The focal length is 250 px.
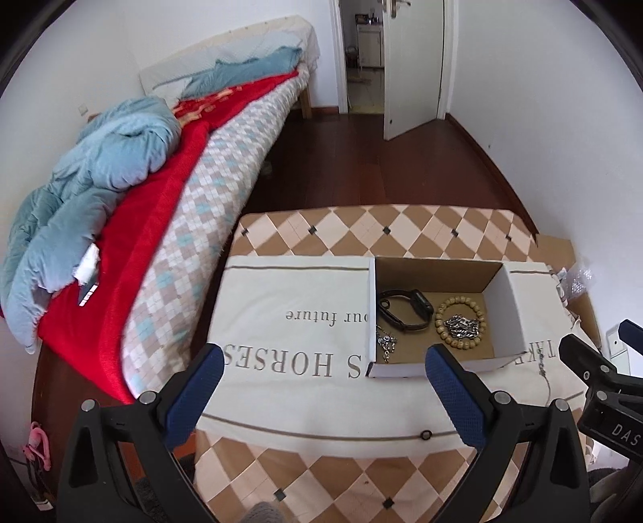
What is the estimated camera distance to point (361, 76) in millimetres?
2796

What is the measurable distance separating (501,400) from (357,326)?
243mm

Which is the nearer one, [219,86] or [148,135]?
[148,135]

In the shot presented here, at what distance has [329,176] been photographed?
4.041 feet

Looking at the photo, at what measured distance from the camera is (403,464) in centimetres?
20.0

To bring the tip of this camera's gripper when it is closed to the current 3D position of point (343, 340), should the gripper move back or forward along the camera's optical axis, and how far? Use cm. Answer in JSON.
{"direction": "forward", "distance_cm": 16.3}

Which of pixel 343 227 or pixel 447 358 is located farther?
pixel 343 227

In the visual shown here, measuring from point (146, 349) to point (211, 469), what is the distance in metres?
0.198

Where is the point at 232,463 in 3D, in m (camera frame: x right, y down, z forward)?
(-0.106, 0.223, 0.211)

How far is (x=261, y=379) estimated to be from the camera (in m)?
0.272

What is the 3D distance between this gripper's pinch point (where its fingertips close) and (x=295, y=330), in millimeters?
183

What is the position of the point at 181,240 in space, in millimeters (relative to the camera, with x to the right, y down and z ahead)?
(-264, -60, 402)

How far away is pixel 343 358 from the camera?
0.920 ft

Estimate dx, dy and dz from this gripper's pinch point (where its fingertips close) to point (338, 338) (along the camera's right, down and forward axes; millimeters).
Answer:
(19, 45, 165)

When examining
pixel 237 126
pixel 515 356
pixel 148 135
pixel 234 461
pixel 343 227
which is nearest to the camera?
pixel 515 356

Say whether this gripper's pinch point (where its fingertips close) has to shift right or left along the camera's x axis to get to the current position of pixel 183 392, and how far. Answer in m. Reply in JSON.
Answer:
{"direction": "left", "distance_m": 0.049}

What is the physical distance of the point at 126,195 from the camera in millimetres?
495

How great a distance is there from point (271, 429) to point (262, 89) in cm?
128.6

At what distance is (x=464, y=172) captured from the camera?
3.963 feet

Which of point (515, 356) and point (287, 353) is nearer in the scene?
point (515, 356)

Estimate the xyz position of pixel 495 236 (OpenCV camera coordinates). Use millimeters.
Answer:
(308, -65, 362)

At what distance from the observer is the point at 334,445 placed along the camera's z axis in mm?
222

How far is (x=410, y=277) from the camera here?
0.293 m

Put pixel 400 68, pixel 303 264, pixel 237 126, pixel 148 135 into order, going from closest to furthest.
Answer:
pixel 303 264 → pixel 148 135 → pixel 237 126 → pixel 400 68

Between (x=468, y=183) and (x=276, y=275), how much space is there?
4.215 feet

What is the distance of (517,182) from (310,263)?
127.1cm

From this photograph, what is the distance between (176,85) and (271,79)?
0.967 meters
